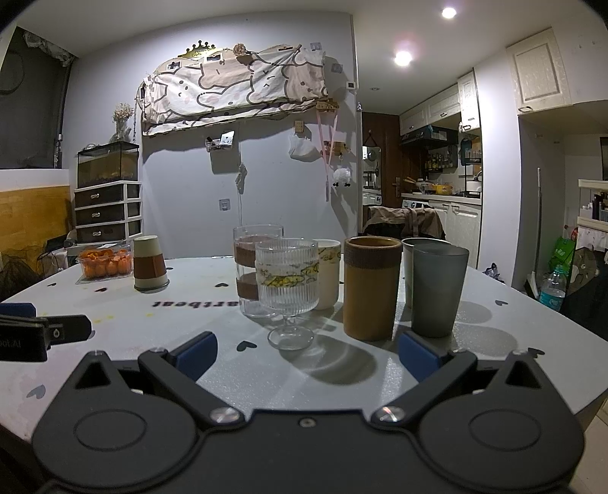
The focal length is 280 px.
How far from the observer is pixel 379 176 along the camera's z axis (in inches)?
135.59

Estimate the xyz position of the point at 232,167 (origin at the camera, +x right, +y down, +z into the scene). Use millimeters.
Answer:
(-381, -471, 1291)

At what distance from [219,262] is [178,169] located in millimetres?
824

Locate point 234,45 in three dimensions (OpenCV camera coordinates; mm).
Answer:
(-398, -1145, 1118)

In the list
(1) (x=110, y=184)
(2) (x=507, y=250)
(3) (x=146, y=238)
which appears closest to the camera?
(3) (x=146, y=238)

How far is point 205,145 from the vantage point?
1.247m

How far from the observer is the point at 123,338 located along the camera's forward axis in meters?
0.325

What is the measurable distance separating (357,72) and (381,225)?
82.8cm

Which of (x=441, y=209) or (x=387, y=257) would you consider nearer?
(x=387, y=257)

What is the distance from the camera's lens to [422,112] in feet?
8.631

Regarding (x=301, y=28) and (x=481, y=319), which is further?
(x=301, y=28)

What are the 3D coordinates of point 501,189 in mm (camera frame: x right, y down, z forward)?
(1293, -506, 1546)

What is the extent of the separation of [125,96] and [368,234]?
5.154ft

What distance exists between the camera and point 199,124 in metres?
1.181

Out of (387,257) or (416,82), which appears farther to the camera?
(416,82)

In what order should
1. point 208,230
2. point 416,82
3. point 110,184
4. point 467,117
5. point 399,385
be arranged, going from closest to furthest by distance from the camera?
point 399,385 < point 110,184 < point 208,230 < point 467,117 < point 416,82

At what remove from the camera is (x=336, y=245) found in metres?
0.413

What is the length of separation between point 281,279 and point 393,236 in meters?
1.187

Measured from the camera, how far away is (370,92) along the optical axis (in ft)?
8.306

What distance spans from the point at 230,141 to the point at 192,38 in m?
0.712

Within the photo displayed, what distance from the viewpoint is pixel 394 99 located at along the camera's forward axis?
8.640 feet

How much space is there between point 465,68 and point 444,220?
139.9cm

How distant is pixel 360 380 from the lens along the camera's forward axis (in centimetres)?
26.3
